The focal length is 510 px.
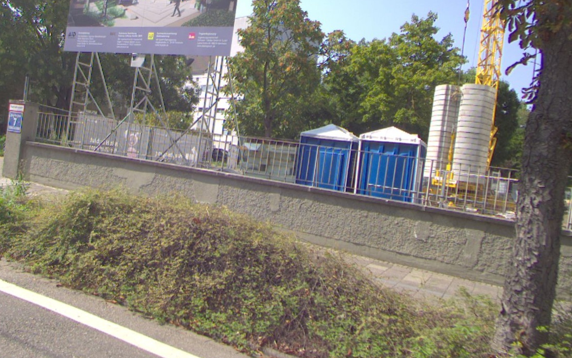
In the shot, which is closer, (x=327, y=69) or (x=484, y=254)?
(x=484, y=254)

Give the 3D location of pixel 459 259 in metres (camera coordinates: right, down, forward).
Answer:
(2.65, 1.19, 8.63)

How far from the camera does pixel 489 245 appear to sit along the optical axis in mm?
8453

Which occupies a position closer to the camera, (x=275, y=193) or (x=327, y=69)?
(x=275, y=193)

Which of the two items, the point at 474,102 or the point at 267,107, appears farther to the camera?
the point at 267,107

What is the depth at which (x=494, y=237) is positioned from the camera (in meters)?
8.43

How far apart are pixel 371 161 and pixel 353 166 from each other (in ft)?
1.54

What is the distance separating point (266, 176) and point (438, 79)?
82.0 feet

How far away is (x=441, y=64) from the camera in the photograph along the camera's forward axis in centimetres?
3448

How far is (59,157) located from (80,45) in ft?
9.50

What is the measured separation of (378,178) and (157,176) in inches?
179

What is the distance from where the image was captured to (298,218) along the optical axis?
9580 mm

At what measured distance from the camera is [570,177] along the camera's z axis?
455cm

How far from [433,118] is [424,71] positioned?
3651mm

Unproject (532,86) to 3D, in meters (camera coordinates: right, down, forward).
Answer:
(2.26, -0.84, 5.14)

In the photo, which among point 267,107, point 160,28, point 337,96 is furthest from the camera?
point 337,96

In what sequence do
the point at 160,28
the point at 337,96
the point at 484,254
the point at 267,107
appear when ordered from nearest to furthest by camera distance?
the point at 484,254 < the point at 160,28 < the point at 267,107 < the point at 337,96

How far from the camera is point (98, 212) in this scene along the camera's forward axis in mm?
5879

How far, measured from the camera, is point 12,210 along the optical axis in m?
6.28

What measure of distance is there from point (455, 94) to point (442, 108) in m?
0.96

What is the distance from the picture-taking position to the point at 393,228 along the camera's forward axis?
897 centimetres

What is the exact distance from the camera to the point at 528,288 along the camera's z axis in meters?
4.56

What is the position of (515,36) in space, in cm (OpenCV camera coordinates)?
(193, -118, 468)
